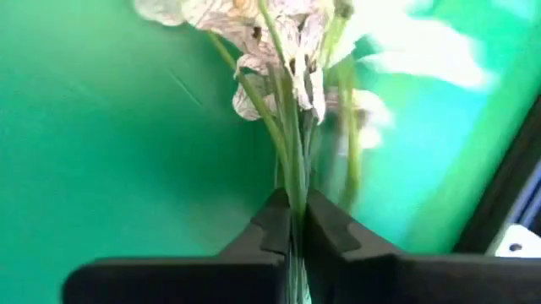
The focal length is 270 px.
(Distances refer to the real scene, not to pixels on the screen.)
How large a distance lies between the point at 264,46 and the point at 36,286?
122mm

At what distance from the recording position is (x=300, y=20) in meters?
0.097

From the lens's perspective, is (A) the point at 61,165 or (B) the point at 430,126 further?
(B) the point at 430,126

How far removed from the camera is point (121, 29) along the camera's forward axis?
9.2 centimetres

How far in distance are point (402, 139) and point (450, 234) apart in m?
0.074

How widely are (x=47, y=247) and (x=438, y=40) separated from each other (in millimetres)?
180

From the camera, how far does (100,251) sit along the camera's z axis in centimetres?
10.5

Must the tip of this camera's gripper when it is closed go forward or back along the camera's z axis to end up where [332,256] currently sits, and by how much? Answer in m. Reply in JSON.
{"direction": "back", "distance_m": 0.045}

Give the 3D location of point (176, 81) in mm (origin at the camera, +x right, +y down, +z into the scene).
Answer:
(-34, -25, 100)

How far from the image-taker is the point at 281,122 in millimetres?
100

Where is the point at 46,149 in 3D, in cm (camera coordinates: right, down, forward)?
(-7.7, 0.0, 9.3)

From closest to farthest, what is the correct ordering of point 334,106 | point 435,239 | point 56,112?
1. point 56,112
2. point 334,106
3. point 435,239

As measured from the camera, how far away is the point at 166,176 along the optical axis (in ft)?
0.349

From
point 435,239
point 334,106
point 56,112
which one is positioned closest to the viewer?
point 56,112

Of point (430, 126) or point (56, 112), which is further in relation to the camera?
point (430, 126)

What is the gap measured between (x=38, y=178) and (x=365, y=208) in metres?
0.133

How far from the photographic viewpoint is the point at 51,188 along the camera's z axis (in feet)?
0.316

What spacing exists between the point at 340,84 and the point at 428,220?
0.317ft

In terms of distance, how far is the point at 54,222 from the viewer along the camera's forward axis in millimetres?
99

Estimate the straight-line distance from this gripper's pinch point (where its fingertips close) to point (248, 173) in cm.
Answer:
2.1

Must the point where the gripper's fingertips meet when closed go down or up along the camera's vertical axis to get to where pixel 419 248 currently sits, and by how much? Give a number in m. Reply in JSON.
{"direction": "down", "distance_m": 0.038}

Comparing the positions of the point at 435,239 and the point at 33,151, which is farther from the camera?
the point at 435,239

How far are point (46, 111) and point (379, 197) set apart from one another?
139mm

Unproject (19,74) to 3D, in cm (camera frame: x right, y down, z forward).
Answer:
(-7.9, -2.4, 8.7)

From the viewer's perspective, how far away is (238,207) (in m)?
0.117

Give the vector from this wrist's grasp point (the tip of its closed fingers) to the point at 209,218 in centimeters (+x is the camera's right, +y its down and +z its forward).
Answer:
(-3.6, 1.0, 0.6)

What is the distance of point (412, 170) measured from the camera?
0.134 meters
